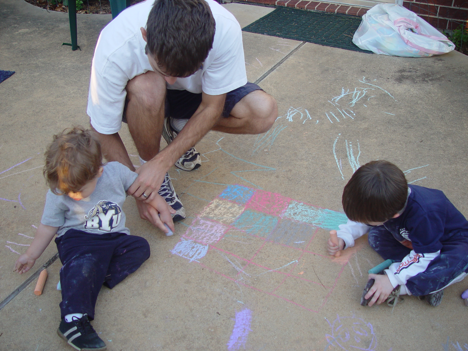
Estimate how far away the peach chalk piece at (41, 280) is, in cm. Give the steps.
Opposite edges: (45, 269), (36, 295)
Real size ~ 10.5 cm
Size in pixels = sqrt((45 - 36)**2 + (295 - 269)**2) = 28 px
Focal length ~ 370 px
Distance = focal length * real size / size in pixels = 370 * 10.5 / 28 = 138.8 cm
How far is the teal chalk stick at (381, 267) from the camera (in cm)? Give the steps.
Opposite edges: (370, 273), (393, 259)
Real size ~ 10.5 cm
Size in pixels = sqrt((393 - 370)**2 + (273 - 259)**2) = 27 px
Distance = focal length * real size / size in pixels = 370 * 10.5 / 27 = 143.9 cm
